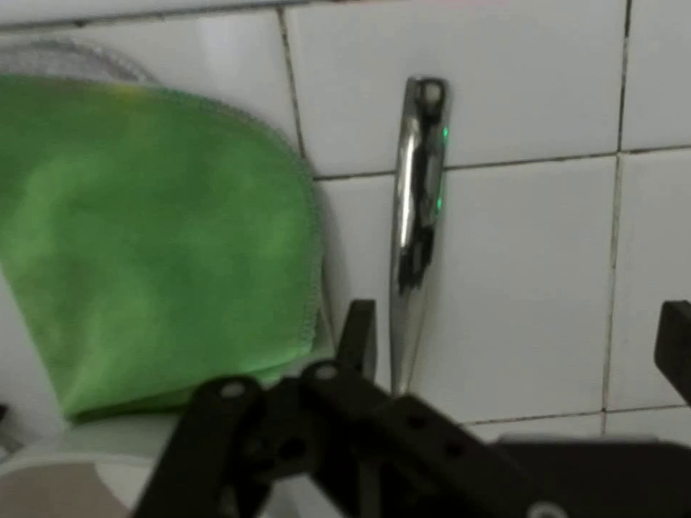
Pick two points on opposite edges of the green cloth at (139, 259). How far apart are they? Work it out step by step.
Physical size ≈ 10.9 cm
Edge pixels: (139, 80), (139, 411)
Size in the image = 411 - 80 = 331 px
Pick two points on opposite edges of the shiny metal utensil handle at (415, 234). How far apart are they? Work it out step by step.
Physical size ≈ 1.6 cm
Edge pixels: (392, 233), (436, 236)
Size in the image = √((436 - 392)² + (236 - 233)²) = 44 px
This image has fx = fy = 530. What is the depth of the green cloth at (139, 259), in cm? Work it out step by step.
Distance from the camera = focal length · physical size / size in the image = 530 · 10.9 / 331 = 17.5 cm
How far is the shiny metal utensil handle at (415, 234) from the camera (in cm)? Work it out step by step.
Distance from the camera = focal length · physical size / size in the image = 530 · 1.6 / 44 = 19.3 cm
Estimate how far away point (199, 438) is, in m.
0.094
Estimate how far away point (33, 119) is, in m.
0.162
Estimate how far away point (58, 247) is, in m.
0.169
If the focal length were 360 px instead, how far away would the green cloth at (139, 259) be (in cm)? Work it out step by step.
Distance from the camera = focal length · physical size / size in the image = 360 · 10.9 / 331 = 11.9 cm
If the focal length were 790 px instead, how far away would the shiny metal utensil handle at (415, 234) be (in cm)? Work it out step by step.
Distance from the camera = focal length · physical size / size in the image = 790 · 1.6 / 44 = 28.7 cm
